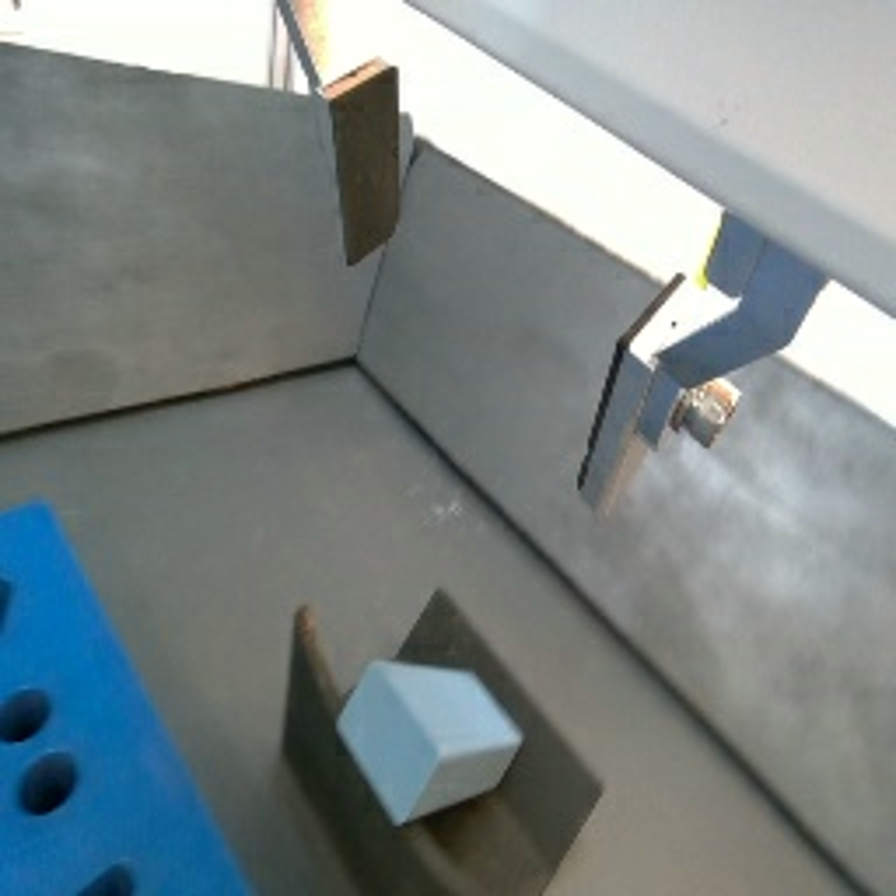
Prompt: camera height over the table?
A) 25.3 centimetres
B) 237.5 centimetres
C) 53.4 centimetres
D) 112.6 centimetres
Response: A

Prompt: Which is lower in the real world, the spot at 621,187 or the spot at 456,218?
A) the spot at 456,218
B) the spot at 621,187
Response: A

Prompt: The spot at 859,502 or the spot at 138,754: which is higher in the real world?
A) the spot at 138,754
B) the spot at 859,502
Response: B

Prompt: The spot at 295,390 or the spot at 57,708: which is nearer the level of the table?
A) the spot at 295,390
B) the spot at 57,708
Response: A

